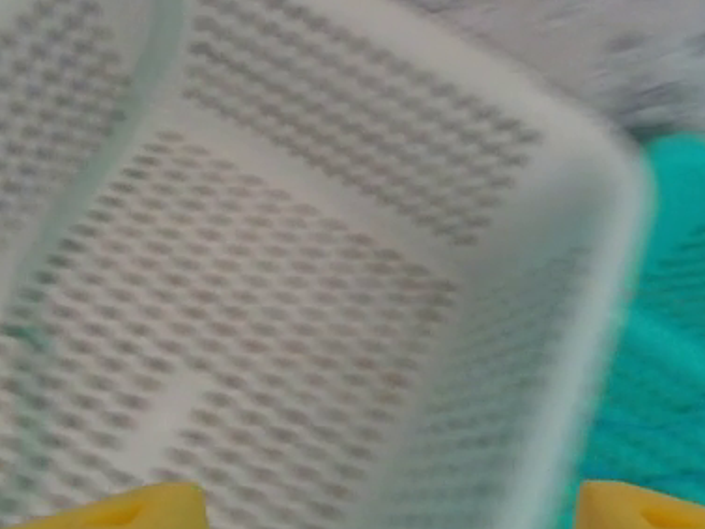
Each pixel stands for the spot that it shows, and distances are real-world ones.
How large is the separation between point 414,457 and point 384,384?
0.039 m

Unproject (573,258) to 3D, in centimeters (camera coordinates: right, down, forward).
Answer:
(8.9, -0.2, 29.3)

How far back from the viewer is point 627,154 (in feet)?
0.987

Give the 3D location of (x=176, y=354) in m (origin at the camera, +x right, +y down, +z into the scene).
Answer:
(-0.078, 0.040, 0.331)

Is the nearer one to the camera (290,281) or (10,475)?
(10,475)

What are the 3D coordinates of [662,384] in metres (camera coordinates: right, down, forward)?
(0.162, 0.063, 0.378)

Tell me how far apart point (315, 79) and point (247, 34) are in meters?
0.037

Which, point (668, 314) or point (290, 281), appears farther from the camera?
point (668, 314)

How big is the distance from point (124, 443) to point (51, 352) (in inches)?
2.04

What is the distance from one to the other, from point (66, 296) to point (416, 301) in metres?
0.163

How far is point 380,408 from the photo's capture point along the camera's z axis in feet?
1.105

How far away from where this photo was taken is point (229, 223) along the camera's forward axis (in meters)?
0.365

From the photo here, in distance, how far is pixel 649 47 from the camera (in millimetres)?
305

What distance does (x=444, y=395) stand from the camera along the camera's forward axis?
1.074 ft

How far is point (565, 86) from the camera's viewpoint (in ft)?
1.114

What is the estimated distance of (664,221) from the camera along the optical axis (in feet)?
1.113

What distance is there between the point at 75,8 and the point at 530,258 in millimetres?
223

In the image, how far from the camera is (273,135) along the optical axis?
1.224 feet

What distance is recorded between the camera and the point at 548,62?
333mm

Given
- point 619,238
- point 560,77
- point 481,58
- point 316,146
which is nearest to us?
point 619,238

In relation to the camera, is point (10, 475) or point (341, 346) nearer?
point (10, 475)

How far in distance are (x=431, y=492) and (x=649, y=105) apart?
0.646ft

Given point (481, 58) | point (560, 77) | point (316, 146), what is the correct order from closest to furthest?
point (481, 58)
point (560, 77)
point (316, 146)
